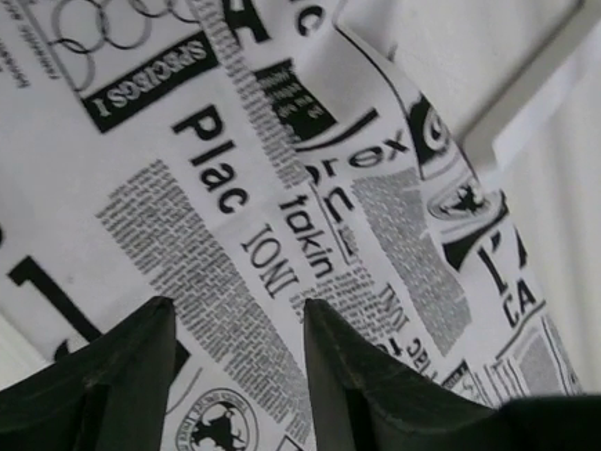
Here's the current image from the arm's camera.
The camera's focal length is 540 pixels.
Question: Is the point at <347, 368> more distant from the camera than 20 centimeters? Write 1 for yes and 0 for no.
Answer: 0

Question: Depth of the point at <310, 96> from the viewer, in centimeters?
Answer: 25.7 centimeters.

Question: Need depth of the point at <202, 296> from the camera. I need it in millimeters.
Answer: 262 millimeters.

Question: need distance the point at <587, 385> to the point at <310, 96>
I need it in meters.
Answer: 0.513 meters.

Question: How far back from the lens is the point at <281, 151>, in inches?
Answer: 10.2 inches.

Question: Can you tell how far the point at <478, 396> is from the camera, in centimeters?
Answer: 45.1 centimeters.

